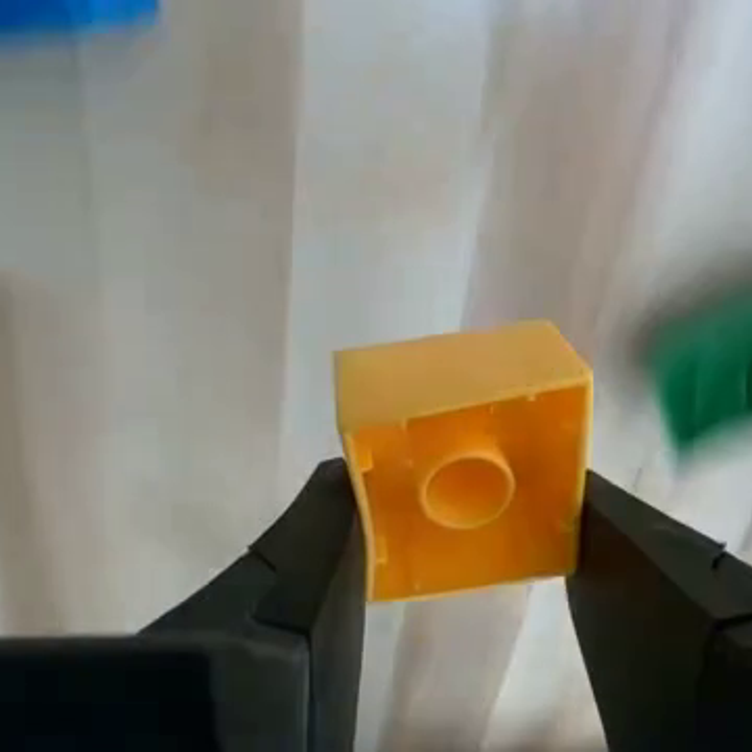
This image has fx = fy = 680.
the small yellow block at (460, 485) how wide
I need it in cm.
About 3 centimetres
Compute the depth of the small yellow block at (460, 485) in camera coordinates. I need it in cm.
About 9 centimetres
